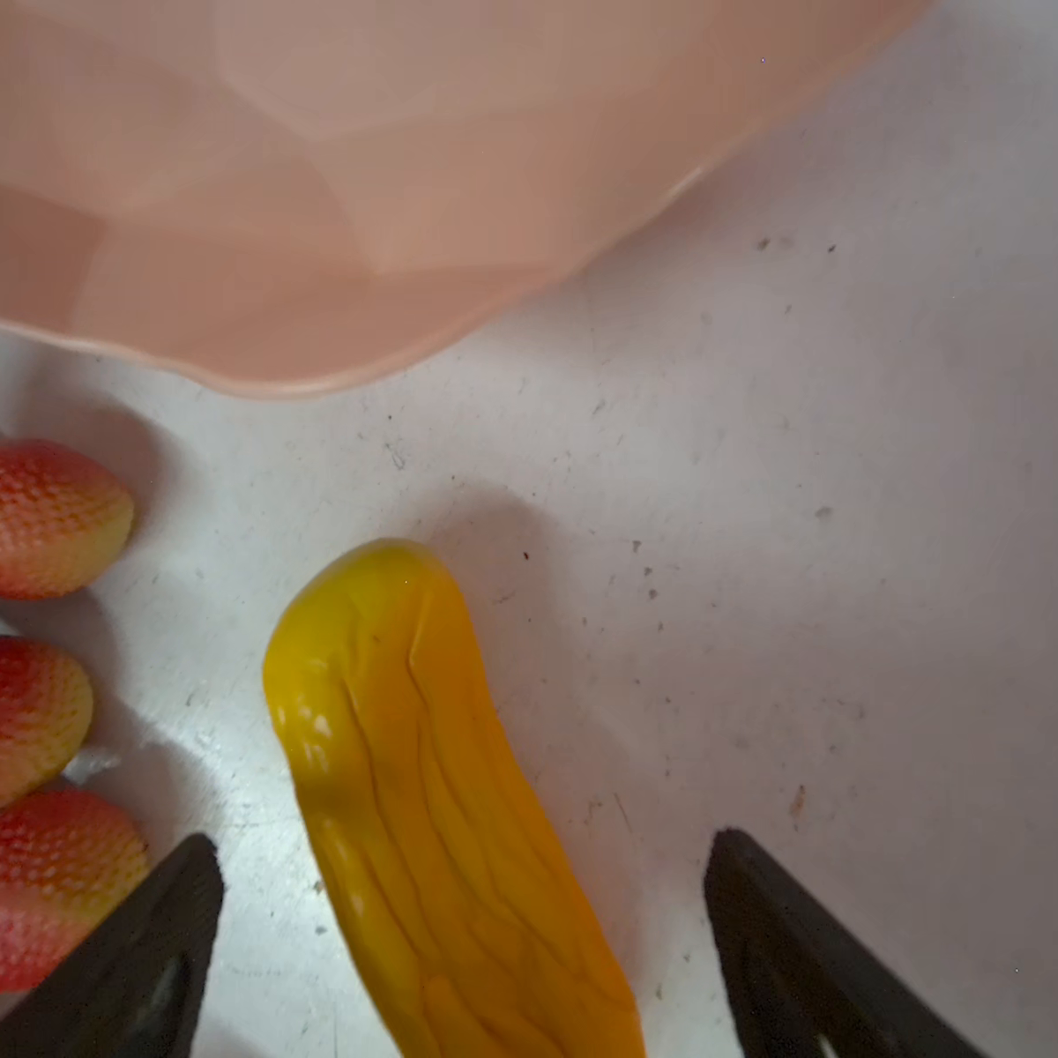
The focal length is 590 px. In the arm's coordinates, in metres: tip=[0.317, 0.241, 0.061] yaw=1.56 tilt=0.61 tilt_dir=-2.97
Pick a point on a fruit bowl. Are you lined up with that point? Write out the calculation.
Fruit bowl: pixel (238, 192)
Going straight down, the gripper lands at: (463, 819)
Gap right in the image: about -0.053 m
Gap up in the image: about 0.131 m
Image right, in the arm's axes = (cos(yaw), sin(yaw)) = (cos(1.56), sin(1.56)) = (0.011, 1.000)
Image up, in the arm's axes = (-sin(yaw), cos(yaw)) = (-1.000, 0.011)
Move = gap right * image right + gap up * image up = -0.053 * (0.011, 1.000) + 0.131 * (-1.000, 0.011) = (-0.132, -0.052) m
Goal = tip + move = (0.317, 0.241) + (-0.132, -0.052) = (0.185, 0.189) m
Distance to move = sqrt((-0.132)^2 + (-0.052)^2) = 0.142 m
Lined up (within 0.02 m)? 0.142 >= 0.02, so no
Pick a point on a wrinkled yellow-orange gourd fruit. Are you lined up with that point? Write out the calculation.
Wrinkled yellow-orange gourd fruit: pixel (485, 964)
Going straight down, the gripper lands at: (463, 819)
Gap right in the image: about 0.004 m
Gap up in the image: about -0.022 m
Image right, in the arm's axes = (cos(yaw), sin(yaw)) = (cos(1.56), sin(1.56)) = (0.011, 1.000)
Image up, in the arm's axes = (-sin(yaw), cos(yaw)) = (-1.000, 0.011)
Move = gap right * image right + gap up * image up = 0.004 * (0.011, 1.000) + (-0.022) * (-1.000, 0.011) = (0.022, 0.004) m
Goal = tip + move = (0.317, 0.241) + (0.022, 0.004) = (0.339, 0.245) m
Distance to move = sqrt(0.022^2 + 0.004^2) = 0.022 m
Lined up (within 0.02 m)? 0.022 >= 0.02, so no
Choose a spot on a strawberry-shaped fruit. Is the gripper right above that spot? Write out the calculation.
Strawberry-shaped fruit: pixel (33, 883)
Going straight down, the gripper lands at: (463, 819)
Gap right in the image: about -0.087 m
Gap up in the image: about -0.013 m
Image right, in the arm's axes = (cos(yaw), sin(yaw)) = (cos(1.56), sin(1.56)) = (0.011, 1.000)
Image up, in the arm's axes = (-sin(yaw), cos(yaw)) = (-1.000, 0.011)
Move = gap right * image right + gap up * image up = -0.087 * (0.011, 1.000) + (-0.013) * (-1.000, 0.011) = (0.012, -0.087) m
Goal = tip + move = (0.317, 0.241) + (0.012, -0.087) = (0.329, 0.154) m
Distance to move = sqrt(0.012^2 + (-0.087)^2) = 0.088 m
Lined up (within 0.02 m)? 0.088 >= 0.02, so no
